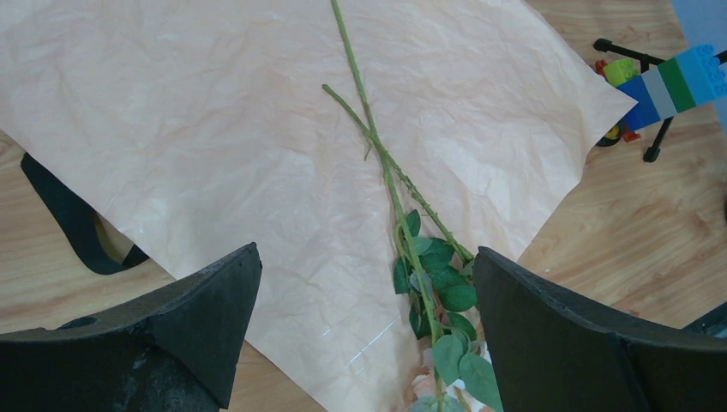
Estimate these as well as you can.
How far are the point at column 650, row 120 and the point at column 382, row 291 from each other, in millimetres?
414 millimetres
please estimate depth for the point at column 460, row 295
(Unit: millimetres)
348 millimetres
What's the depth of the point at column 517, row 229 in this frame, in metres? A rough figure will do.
0.42 metres
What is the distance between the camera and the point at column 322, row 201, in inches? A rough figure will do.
14 inches
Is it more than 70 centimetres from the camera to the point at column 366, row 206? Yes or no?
no
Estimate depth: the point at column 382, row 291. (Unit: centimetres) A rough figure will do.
35 centimetres
